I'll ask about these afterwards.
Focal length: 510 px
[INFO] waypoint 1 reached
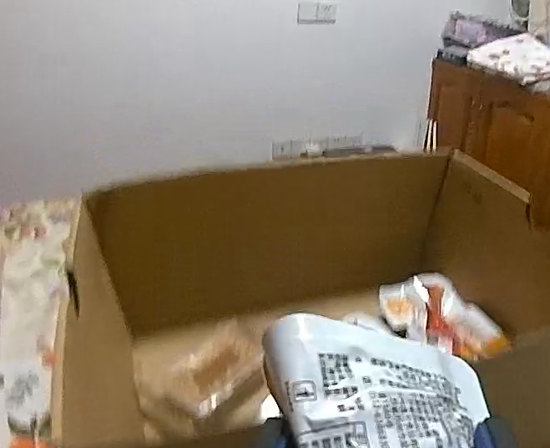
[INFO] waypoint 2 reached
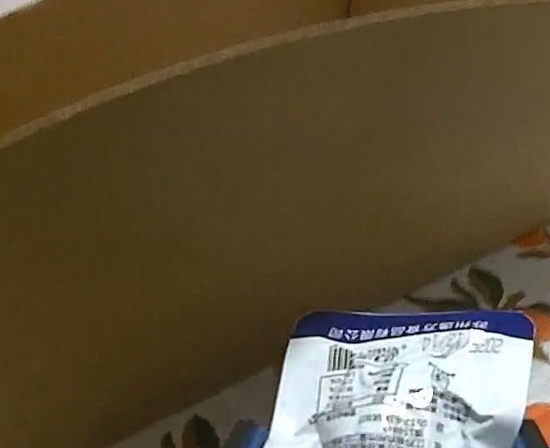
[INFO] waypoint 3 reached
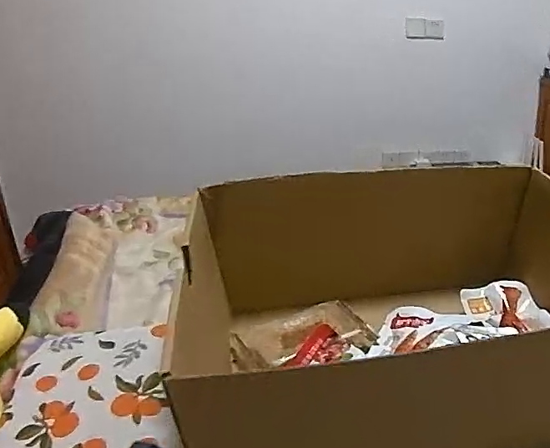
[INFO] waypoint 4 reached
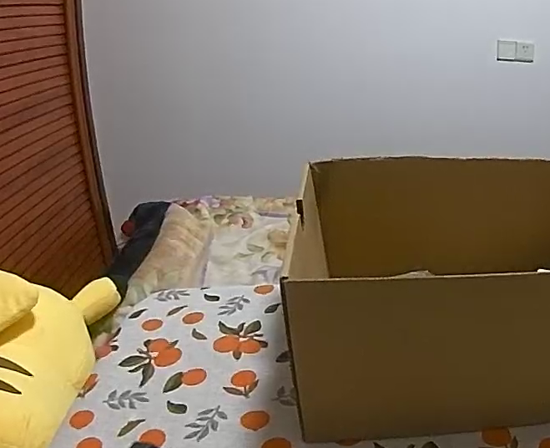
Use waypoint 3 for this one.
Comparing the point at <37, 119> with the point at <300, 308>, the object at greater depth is the point at <37, 119>.
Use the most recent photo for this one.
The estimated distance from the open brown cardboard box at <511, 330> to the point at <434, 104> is 80.3 inches.
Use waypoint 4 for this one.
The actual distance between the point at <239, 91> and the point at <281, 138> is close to 11.2 inches.
